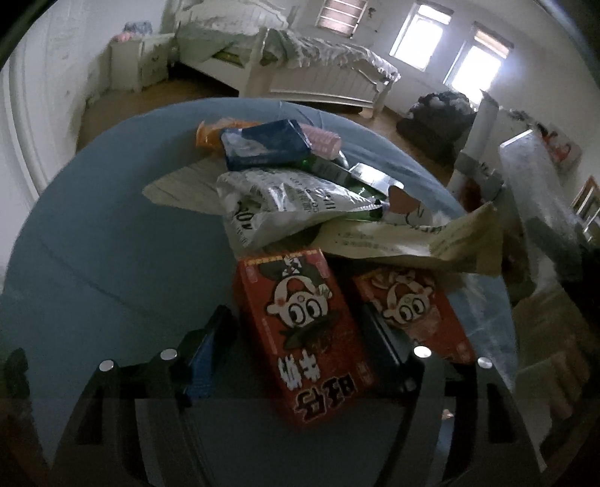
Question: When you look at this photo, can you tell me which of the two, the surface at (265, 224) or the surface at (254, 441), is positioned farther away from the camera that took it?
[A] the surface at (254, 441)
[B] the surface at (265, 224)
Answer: B

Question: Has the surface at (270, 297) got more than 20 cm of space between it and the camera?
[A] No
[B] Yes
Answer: A

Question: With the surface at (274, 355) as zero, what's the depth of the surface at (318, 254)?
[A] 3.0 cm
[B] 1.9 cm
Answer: A

